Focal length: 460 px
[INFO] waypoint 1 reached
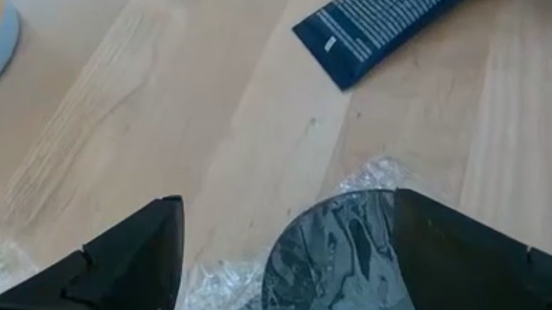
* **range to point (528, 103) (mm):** 174
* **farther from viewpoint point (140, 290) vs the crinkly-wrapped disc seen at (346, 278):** crinkly-wrapped disc seen at (346, 278)
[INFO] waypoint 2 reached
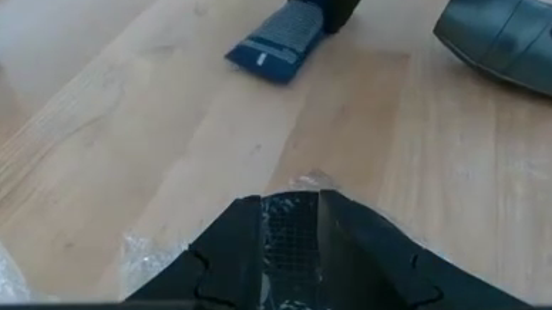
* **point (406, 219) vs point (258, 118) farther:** point (258, 118)
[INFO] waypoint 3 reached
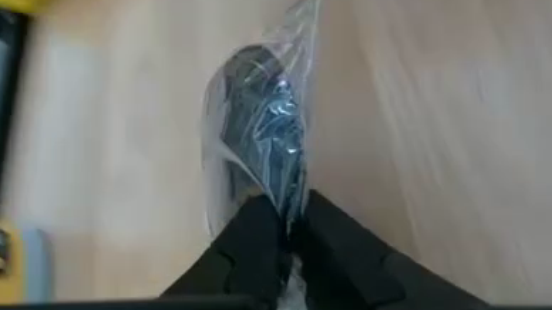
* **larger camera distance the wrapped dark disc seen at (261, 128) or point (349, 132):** point (349, 132)
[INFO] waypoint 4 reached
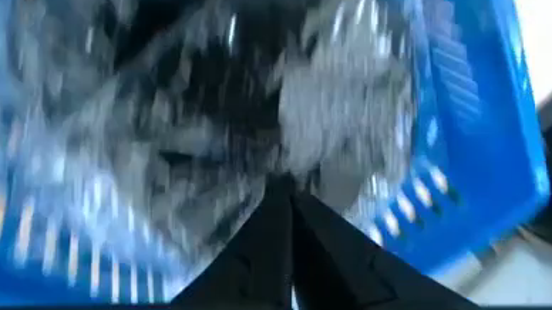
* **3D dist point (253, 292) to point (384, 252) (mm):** 25
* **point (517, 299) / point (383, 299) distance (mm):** 571
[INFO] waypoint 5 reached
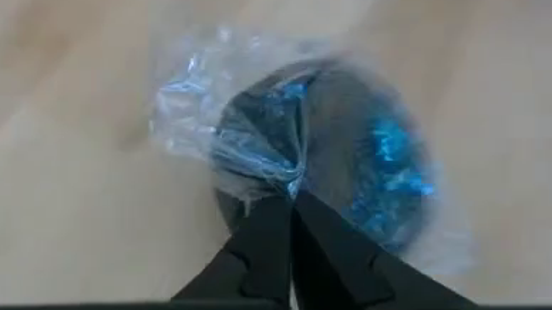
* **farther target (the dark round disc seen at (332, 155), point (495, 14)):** point (495, 14)
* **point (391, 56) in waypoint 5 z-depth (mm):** 195
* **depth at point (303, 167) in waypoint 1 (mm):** 180
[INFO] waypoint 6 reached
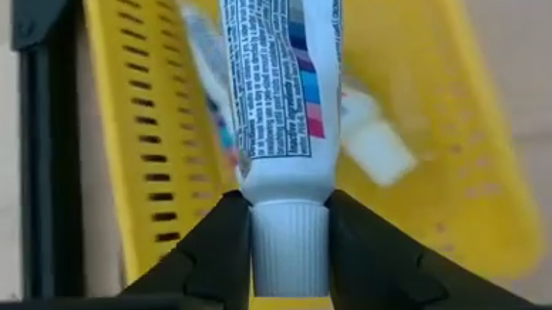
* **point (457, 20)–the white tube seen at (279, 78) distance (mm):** 57
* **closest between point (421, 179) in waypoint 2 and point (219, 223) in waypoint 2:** point (219, 223) in waypoint 2
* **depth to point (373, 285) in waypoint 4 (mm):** 66
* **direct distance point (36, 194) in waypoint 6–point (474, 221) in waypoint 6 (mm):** 181
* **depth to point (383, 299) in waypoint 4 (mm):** 63
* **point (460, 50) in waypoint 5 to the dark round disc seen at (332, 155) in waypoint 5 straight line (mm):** 92
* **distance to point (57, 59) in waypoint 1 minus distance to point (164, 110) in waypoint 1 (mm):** 33
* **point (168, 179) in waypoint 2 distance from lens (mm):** 208
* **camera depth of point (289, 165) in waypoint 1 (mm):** 181
